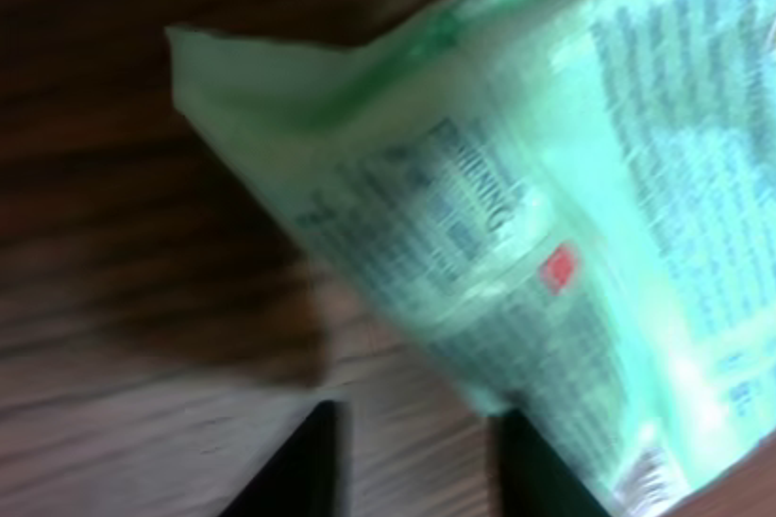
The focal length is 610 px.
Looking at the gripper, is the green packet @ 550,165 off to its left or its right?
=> Right!
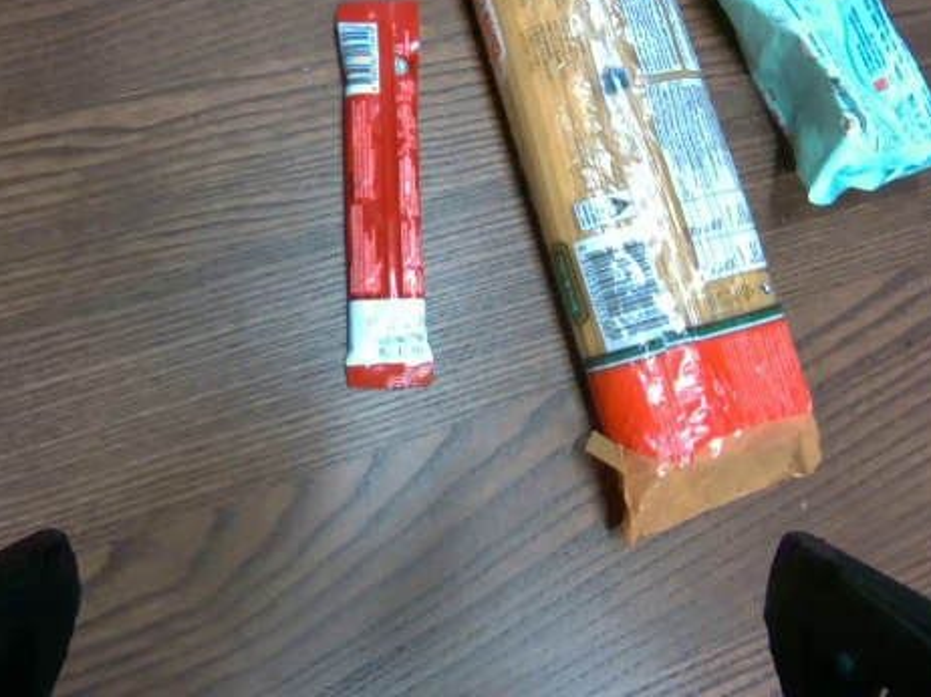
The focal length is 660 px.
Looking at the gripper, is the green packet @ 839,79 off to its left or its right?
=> Right!
